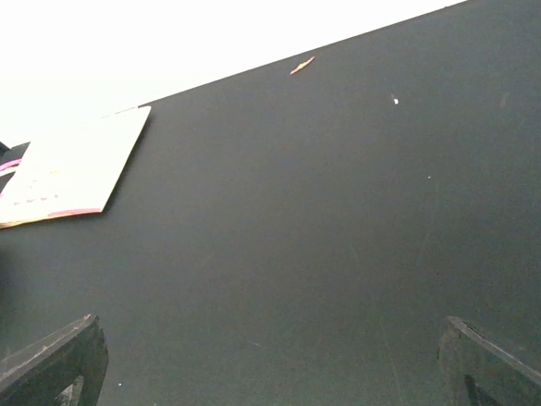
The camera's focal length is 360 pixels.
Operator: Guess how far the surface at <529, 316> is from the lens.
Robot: 23.1 centimetres.
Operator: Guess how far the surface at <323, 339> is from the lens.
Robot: 27.1 centimetres.
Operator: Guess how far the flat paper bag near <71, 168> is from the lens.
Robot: 58.2 centimetres.
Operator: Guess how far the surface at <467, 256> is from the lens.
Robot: 26.7 centimetres.
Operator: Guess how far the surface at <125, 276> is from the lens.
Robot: 39.5 centimetres.
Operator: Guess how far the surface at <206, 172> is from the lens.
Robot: 44.6 centimetres.
